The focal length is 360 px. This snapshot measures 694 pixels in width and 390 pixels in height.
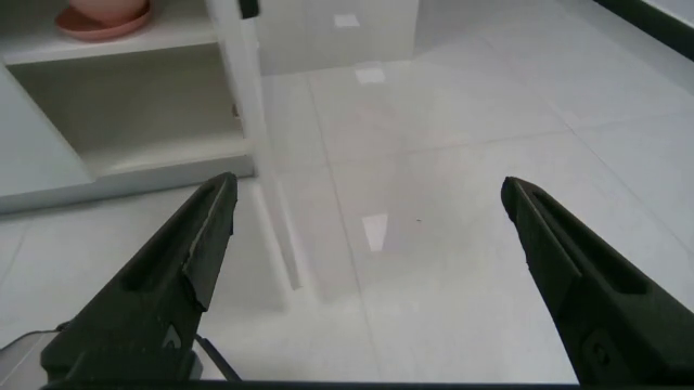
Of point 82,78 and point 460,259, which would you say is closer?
point 460,259

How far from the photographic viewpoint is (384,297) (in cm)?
74.8

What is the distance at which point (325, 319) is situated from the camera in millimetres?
725

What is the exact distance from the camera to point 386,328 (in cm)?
70.8

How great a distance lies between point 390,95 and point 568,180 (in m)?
0.585

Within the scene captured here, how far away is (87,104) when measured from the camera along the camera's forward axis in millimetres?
995

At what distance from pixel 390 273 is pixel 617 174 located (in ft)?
2.277

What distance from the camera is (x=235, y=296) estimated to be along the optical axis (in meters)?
0.763

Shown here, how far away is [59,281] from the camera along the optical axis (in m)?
0.800

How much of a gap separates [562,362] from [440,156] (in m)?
0.563

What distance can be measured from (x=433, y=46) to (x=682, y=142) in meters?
0.843

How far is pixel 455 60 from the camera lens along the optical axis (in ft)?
4.245

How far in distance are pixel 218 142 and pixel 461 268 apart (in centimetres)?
66.0

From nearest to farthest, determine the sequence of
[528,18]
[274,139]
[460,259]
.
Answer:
[460,259]
[274,139]
[528,18]

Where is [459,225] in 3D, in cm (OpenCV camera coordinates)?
(28.3, 7.4, 85.4)

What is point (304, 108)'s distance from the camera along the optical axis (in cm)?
114.8

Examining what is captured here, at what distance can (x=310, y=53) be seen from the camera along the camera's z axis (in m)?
1.254

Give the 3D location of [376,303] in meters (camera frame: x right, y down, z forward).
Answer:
(0.072, 0.228, 0.741)

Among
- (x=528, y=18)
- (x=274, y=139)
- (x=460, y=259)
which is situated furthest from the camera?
(x=528, y=18)

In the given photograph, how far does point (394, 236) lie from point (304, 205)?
244 millimetres

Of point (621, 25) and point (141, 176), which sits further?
point (621, 25)

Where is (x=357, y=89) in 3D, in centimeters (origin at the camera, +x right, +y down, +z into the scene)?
(5.1, -36.3, 120.3)

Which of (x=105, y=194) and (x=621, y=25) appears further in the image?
(x=621, y=25)
